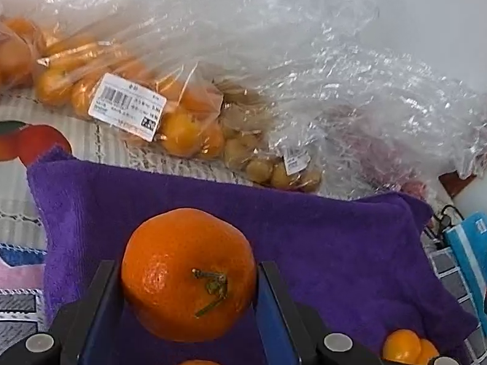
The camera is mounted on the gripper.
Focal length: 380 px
Q: If the robot picked up the mandarin, which horizontal direction would it need to carry it to reach the purple towel located at (348,259)?
Options: right | left
A: right
Q: compared to the mandarin, is the purple towel located at (348,259) closer to or farther from the camera?
Options: closer | farther
A: farther
Q: Based on the image, is the mandarin more than 0.02 m across?
Options: No | Yes
A: Yes
